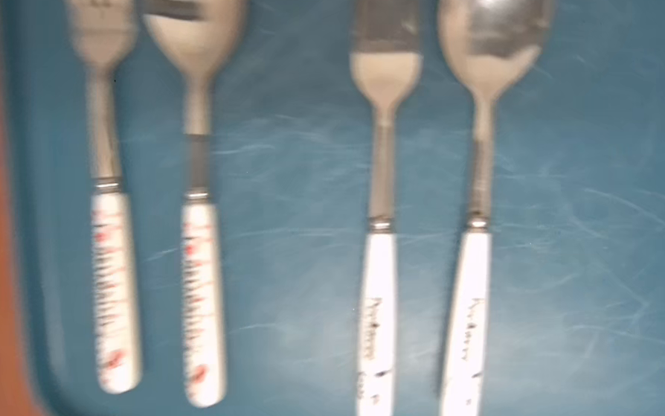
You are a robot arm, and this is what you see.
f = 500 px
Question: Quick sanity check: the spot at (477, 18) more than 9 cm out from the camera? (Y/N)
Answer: Y

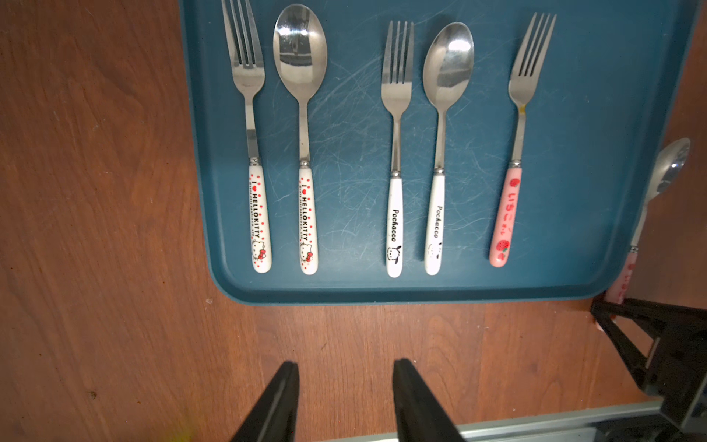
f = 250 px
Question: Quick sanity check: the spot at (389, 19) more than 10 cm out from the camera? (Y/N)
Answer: Y

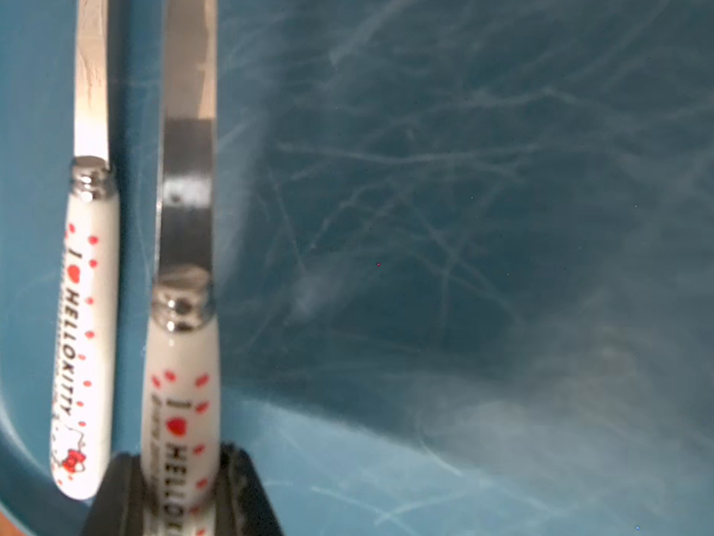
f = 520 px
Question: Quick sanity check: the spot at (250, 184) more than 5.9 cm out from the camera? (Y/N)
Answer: Y

